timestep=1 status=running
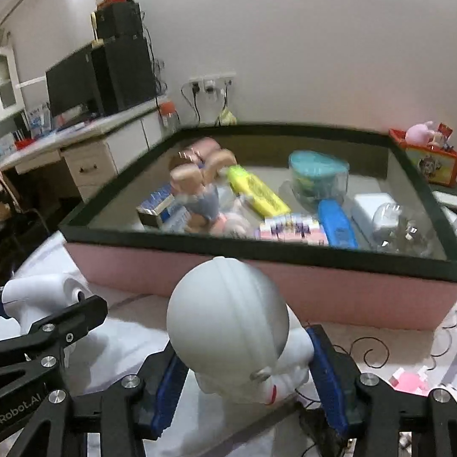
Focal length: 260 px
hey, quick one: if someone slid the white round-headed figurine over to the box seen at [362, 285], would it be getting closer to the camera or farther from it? farther
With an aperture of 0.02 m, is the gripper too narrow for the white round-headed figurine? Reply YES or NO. YES
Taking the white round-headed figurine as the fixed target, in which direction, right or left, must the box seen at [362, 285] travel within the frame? left
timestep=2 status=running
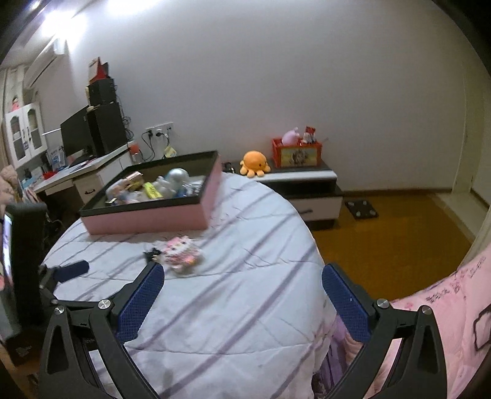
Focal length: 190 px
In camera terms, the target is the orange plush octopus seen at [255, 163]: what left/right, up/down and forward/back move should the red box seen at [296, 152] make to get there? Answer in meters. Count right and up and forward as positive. (-0.278, -0.092, -0.035)
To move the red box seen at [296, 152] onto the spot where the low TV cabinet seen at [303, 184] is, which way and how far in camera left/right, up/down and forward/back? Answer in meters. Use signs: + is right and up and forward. (+0.031, -0.220, -0.033)
